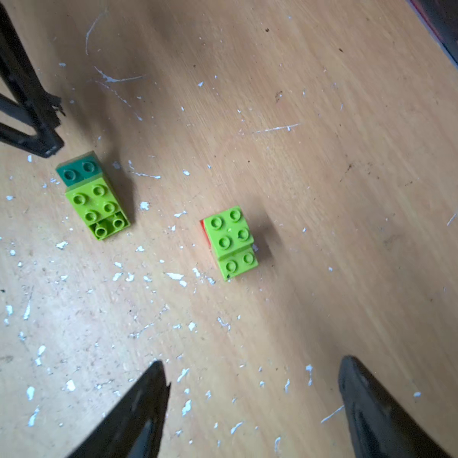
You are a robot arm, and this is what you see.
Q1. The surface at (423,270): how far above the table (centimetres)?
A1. Its height is 0 centimeters.

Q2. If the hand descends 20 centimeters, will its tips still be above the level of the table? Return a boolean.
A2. false

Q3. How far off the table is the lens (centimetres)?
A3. It's 26 centimeters up.

